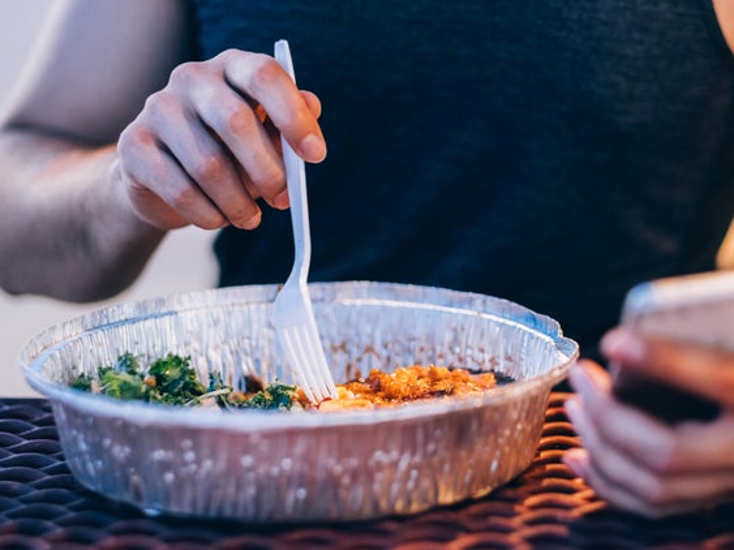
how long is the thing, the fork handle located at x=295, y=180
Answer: 11.3 cm
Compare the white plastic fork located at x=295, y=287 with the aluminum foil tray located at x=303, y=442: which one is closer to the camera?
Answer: The aluminum foil tray
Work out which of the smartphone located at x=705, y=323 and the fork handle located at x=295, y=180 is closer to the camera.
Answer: The smartphone
